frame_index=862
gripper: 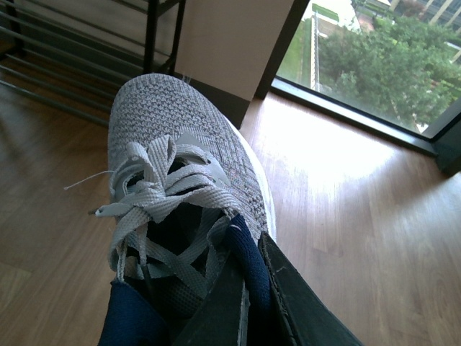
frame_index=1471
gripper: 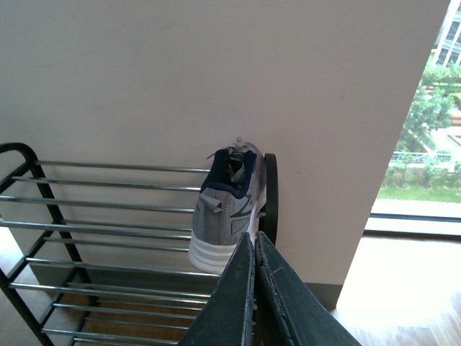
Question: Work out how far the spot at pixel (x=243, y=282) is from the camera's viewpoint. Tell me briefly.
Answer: About 0.072m.

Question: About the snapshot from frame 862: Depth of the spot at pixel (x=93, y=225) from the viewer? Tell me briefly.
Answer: It's 0.621m away.

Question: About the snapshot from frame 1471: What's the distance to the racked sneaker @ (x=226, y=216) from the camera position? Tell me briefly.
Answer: About 0.309m.

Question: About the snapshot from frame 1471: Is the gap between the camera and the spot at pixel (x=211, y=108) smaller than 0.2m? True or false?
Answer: False

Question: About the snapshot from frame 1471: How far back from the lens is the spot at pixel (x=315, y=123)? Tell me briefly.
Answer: 0.515m, roughly.

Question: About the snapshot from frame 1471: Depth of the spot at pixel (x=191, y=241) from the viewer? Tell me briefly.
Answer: Approximately 0.351m.

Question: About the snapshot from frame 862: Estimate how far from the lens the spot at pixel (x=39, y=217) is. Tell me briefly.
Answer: Its depth is about 0.600m.

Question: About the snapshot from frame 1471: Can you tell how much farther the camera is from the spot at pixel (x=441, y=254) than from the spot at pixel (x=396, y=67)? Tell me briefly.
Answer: The spot at pixel (x=441, y=254) is 0.588m farther back.

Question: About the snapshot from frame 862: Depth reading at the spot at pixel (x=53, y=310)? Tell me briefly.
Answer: The spot at pixel (x=53, y=310) sits about 0.502m away.

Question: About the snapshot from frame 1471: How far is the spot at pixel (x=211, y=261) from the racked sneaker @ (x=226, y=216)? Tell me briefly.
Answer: That's roughly 0.063m.

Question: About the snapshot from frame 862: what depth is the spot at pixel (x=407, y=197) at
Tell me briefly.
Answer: The spot at pixel (x=407, y=197) sits about 1.046m away.

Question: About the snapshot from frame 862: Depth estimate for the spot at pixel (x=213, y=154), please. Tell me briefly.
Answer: The depth is 0.145m.

